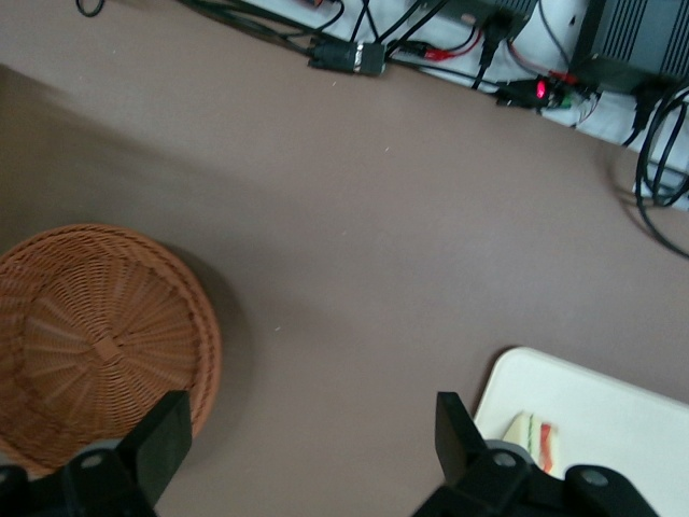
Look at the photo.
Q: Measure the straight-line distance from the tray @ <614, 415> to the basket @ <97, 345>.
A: Approx. 63.1 centimeters.
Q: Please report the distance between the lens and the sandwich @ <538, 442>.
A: Approx. 49.2 centimeters.
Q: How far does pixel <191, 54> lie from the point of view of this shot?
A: Approx. 51.0 centimeters.
